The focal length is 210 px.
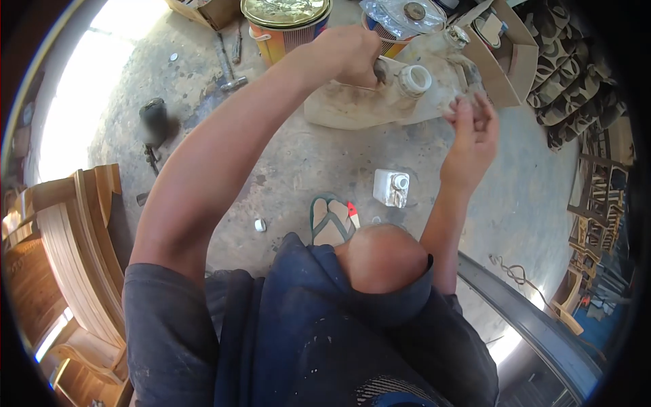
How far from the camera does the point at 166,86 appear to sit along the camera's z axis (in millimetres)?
432

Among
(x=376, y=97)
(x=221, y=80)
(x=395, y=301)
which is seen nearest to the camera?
(x=395, y=301)

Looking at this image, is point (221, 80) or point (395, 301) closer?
point (395, 301)

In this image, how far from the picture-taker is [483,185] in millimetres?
651

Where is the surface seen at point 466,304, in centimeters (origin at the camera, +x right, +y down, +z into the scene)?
(74.7, 47.5, 82.6)

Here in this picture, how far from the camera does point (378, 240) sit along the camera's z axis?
20.7cm

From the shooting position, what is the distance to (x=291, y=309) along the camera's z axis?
196 mm

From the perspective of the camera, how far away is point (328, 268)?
0.754ft

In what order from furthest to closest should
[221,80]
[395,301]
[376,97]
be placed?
[221,80] > [376,97] > [395,301]

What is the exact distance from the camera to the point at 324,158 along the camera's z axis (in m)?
0.57

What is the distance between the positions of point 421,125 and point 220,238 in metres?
0.72

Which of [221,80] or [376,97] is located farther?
[221,80]

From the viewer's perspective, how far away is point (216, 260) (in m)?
0.60

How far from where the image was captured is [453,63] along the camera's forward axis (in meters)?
0.26

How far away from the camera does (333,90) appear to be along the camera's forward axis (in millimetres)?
271

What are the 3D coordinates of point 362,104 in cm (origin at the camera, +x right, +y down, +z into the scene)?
(6.0, -16.9, 29.0)

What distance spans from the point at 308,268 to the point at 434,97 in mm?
370

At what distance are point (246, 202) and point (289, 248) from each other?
0.36 metres

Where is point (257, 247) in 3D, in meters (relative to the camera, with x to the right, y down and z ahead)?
(-0.201, 0.104, 0.609)

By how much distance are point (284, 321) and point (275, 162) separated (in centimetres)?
45.1

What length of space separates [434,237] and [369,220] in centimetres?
35.2

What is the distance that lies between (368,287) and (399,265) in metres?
0.04

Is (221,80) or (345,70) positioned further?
(221,80)
